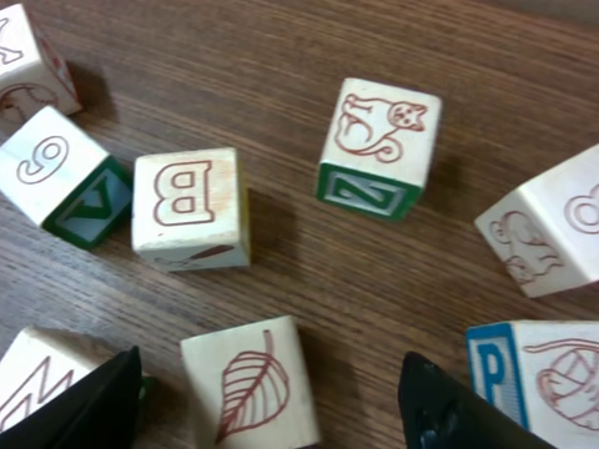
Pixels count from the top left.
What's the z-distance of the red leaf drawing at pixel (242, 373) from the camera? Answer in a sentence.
It's roughly 97 mm from the lens.
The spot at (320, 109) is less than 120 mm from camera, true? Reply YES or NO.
NO
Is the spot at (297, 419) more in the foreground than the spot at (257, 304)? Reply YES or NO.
YES
